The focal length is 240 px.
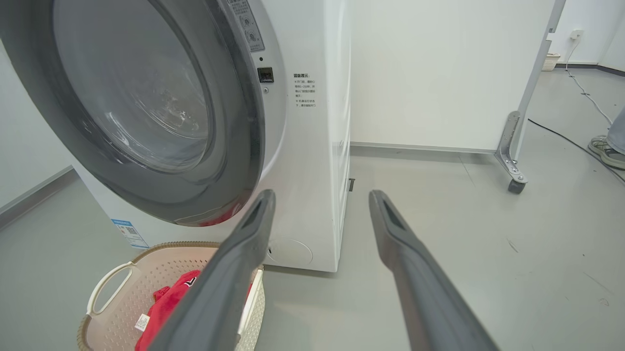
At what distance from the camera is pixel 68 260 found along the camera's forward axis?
0.678 metres

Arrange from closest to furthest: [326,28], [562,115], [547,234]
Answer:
[326,28] < [547,234] < [562,115]

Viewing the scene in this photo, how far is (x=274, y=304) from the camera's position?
546mm

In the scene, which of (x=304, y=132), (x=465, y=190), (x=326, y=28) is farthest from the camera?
(x=465, y=190)

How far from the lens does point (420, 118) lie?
2.882ft

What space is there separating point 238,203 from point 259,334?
0.306 meters

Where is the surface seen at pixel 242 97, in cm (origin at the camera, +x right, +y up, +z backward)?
(-7.8, 10.6, -26.5)

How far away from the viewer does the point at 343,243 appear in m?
0.678

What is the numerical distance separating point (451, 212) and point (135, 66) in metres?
0.871

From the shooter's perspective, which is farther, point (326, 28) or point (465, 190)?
point (465, 190)

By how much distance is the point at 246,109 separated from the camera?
0.271 meters

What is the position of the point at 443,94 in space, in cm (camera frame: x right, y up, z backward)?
(44.9, 33.7, -81.1)

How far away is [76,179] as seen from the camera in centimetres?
106.0

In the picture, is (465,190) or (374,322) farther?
(465,190)

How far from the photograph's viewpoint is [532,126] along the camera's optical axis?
48.18 inches

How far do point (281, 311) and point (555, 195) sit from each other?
0.964 metres

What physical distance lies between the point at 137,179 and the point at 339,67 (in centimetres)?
42.1

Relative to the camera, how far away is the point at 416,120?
0.886 m

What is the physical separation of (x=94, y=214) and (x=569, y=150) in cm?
194.8

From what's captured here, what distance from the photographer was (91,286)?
1.977 ft

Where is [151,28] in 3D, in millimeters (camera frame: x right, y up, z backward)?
(-246, 251, -351)

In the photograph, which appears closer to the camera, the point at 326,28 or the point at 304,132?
the point at 326,28

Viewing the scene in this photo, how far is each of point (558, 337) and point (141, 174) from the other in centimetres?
87.5
